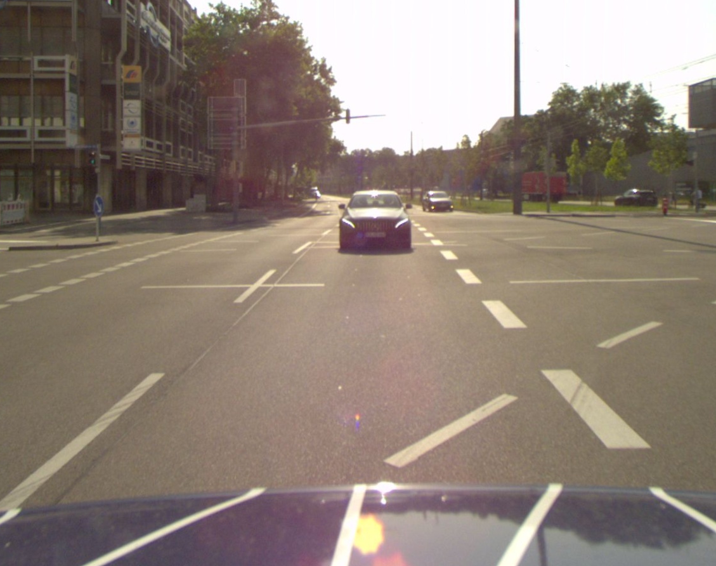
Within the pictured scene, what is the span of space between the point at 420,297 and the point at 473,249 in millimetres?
6188

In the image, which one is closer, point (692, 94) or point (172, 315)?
point (172, 315)

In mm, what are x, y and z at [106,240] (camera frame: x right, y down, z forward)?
(-8334, -1461, 19230)

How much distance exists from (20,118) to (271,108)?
16.7 meters

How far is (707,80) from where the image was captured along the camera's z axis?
59.6m

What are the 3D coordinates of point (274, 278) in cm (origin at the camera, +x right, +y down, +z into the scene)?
(-154, -12, 1083)

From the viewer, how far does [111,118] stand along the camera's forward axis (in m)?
35.9

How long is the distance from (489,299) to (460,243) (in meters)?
7.41

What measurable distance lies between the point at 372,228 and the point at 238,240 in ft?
19.6

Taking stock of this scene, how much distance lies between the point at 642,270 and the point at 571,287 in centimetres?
245

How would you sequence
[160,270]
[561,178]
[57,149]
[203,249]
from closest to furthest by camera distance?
[160,270] < [203,249] < [57,149] < [561,178]

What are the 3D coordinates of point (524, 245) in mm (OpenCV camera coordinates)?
(4403, -1036, 15280)

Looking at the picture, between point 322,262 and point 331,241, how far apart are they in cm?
472

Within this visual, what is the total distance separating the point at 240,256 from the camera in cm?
1403

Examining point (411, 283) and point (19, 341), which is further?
point (411, 283)

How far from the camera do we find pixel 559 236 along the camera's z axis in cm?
1765

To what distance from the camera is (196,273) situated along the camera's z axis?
456 inches

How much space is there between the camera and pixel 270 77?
38.3 meters

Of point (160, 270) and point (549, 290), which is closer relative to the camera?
point (549, 290)

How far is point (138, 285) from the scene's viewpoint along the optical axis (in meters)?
10.3

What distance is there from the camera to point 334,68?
176 feet

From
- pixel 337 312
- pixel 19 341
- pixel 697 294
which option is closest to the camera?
pixel 19 341

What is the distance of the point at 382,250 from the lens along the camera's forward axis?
14527 millimetres
